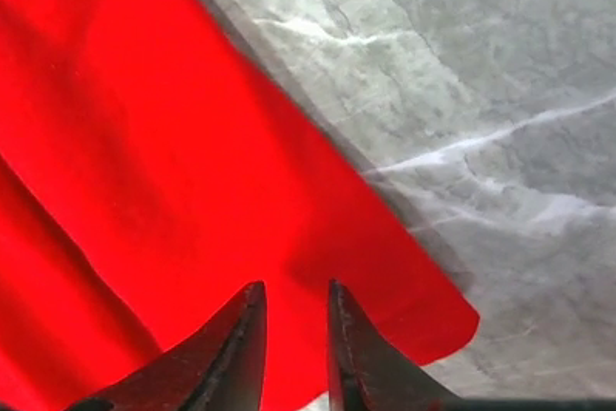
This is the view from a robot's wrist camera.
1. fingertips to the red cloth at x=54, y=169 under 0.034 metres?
no
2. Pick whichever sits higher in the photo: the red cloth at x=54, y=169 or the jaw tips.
the red cloth at x=54, y=169
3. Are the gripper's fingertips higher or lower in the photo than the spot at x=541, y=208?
lower
